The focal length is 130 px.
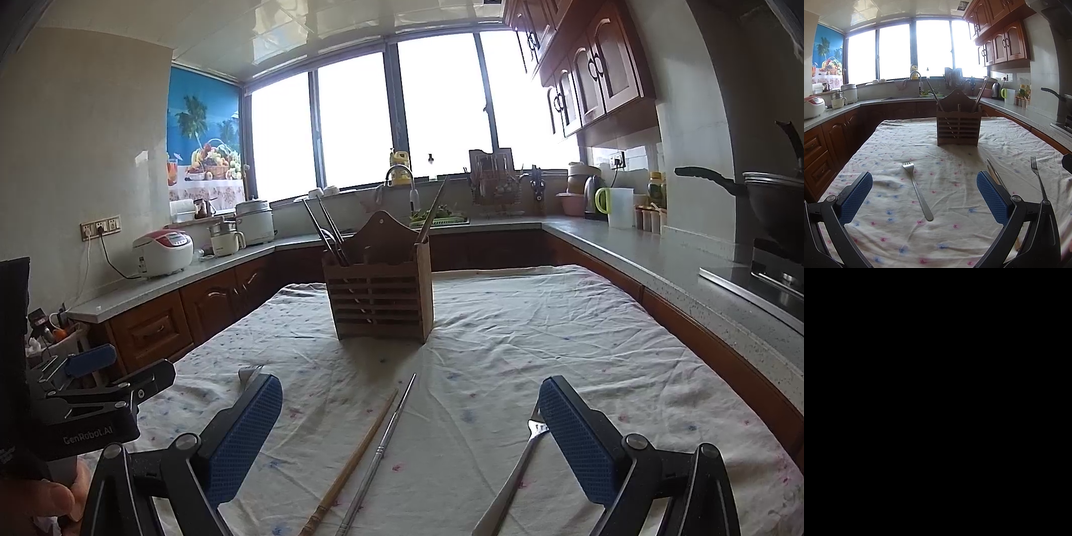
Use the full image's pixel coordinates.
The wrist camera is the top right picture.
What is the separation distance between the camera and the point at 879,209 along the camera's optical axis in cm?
18.1

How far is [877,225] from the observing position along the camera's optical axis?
0.487 feet

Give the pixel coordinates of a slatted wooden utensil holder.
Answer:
(958, 127)

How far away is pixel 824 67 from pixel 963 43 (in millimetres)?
2335

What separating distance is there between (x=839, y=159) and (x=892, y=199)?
1.108 meters

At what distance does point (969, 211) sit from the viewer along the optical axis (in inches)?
7.43

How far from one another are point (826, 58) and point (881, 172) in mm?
2163

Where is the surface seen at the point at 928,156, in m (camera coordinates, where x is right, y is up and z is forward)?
(-0.026, -0.064, 0.359)

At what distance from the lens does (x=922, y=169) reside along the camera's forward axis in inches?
11.92

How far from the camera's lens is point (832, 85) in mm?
1414

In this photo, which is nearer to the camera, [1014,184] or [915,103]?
[1014,184]

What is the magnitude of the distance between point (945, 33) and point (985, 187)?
2455 mm

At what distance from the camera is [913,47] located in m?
1.782

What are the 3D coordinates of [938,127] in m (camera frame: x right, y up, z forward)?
(0.000, 0.019, 0.410)

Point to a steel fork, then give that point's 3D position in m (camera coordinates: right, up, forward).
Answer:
(917, 189), at (-0.039, -0.113, 0.238)

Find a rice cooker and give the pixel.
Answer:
[811,107]

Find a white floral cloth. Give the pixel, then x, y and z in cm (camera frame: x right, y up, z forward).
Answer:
[950,231], at (2.4, -14.8, 15.3)

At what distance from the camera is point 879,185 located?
0.780 feet

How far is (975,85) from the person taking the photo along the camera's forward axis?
1.786 meters

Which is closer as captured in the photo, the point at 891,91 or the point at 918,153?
the point at 918,153

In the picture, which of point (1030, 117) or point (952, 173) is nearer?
point (952, 173)
